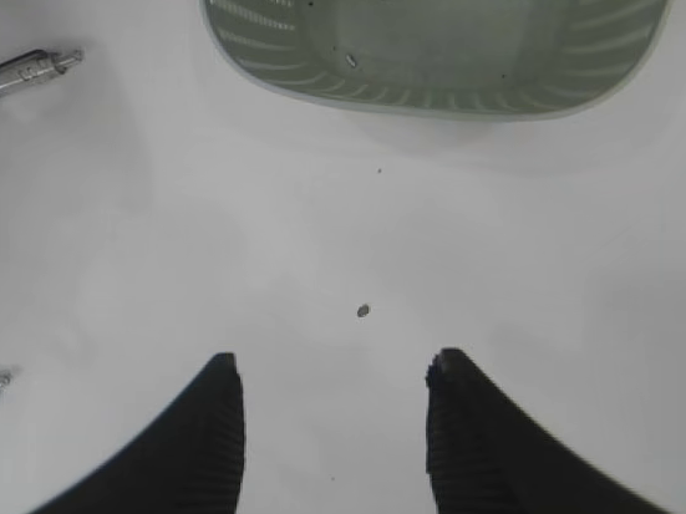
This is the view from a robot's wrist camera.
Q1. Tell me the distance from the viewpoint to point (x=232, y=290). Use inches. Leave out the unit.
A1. 12.5

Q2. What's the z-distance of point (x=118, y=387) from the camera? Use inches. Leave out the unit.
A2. 13.3

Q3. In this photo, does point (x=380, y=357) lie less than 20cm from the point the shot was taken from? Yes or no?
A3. no

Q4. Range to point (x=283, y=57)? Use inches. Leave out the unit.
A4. 9.9

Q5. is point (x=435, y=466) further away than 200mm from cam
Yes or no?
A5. no

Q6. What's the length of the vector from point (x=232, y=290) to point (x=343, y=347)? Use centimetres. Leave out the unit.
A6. 6.5

